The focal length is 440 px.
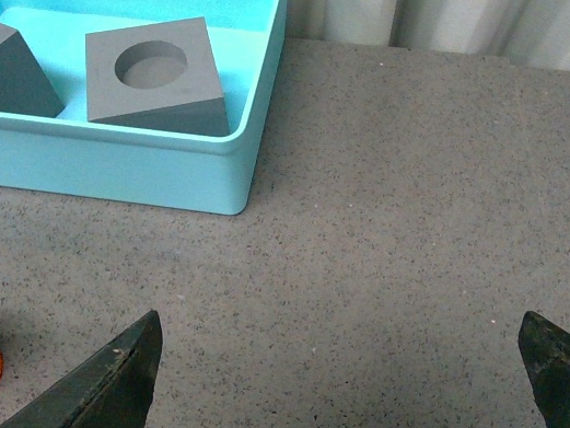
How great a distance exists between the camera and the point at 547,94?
418 mm

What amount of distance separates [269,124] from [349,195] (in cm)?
10.1

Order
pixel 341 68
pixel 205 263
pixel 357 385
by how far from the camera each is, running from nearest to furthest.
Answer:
pixel 357 385, pixel 205 263, pixel 341 68

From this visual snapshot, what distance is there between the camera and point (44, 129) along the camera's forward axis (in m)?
0.267

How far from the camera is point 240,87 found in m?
0.417

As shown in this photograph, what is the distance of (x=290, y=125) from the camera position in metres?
0.394

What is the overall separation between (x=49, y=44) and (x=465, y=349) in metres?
0.474

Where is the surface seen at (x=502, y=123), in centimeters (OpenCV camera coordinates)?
(20.1, -8.4, 39.7)

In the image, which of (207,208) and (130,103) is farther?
(207,208)

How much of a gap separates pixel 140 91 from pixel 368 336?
0.747 feet

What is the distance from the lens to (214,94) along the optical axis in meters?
0.298

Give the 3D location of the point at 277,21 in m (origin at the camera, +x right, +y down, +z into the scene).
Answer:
(-0.006, -0.151, 0.344)

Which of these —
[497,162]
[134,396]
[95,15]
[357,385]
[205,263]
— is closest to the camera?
[134,396]

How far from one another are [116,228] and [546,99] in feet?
1.343

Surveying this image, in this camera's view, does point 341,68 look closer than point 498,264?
No

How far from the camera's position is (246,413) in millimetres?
269

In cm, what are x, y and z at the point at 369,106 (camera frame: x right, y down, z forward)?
(7.9, -10.0, 40.7)

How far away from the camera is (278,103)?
0.408m

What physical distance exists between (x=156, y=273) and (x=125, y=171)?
7.6 cm

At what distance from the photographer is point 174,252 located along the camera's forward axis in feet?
1.070

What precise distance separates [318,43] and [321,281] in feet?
0.871

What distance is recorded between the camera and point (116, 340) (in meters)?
0.086

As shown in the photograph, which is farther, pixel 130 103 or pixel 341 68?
pixel 341 68
